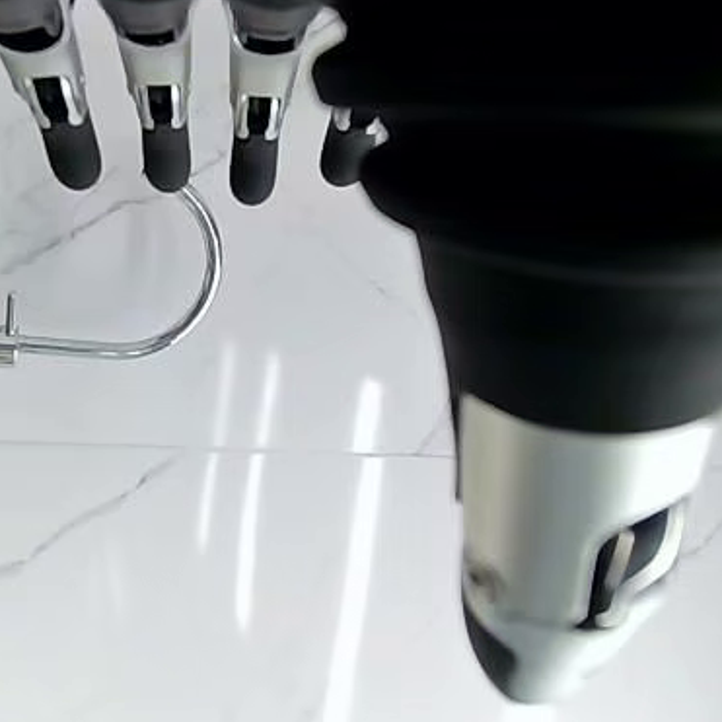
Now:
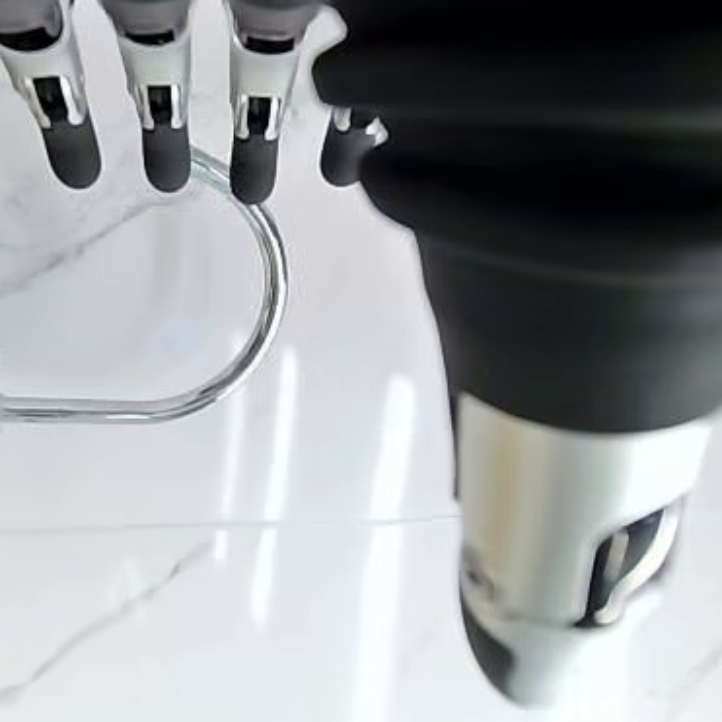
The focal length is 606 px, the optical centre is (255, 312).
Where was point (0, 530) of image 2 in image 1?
[11, 443]
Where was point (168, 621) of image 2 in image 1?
[137, 521]
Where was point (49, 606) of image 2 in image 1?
[46, 504]
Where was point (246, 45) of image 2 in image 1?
on the gripper
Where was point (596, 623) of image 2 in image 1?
on the gripper
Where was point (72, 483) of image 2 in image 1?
[65, 410]
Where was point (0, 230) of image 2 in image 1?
[16, 219]
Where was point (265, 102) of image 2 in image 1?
on the gripper
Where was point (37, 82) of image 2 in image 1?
on the gripper
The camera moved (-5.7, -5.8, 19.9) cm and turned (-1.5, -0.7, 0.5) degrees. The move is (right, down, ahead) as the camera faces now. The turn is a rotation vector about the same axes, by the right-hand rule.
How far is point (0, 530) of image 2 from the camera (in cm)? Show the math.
In image 1: (11, 443)
Lens distortion: small
Without the rotation = (11, 443) rotated by (1.5, 0.7, -0.5) degrees = (22, 428)
Disparity in y = 428 - 530 = -102 px
Pixels from centre = 428 - 312 = 116 px
Depth = (focal length * move down - pixels from centre * move ahead) / disparity = (606 * (-5.8) - 116 * 19.9) / (-102) = (-3514.8 - 2308.4) / (-102) = -5823.2 / (-102) = 57.1 cm
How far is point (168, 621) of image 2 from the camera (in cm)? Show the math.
In image 1: (137, 521)
Lens distortion: small
Without the rotation = (137, 521) rotated by (1.5, 0.7, -0.5) degrees = (147, 504)
Disparity in y = 504 - 621 = -117 px
Pixels from centre = 504 - 312 = 192 px
Depth = (focal length * move down - pixels from centre * move ahead) / disparity = (606 * (-5.8) - 192 * 19.9) / (-117) = (-3514.8 - 3820.8) / (-117) = -7335.6 / (-117) = 62.7 cm
